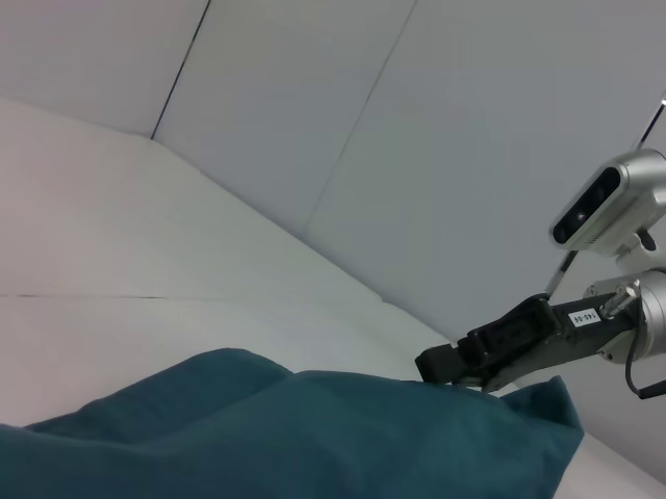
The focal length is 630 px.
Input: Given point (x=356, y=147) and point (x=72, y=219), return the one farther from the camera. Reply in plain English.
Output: That would be point (x=356, y=147).
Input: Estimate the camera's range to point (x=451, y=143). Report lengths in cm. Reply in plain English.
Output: Looks like 92.1 cm.
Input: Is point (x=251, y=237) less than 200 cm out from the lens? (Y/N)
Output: Y.
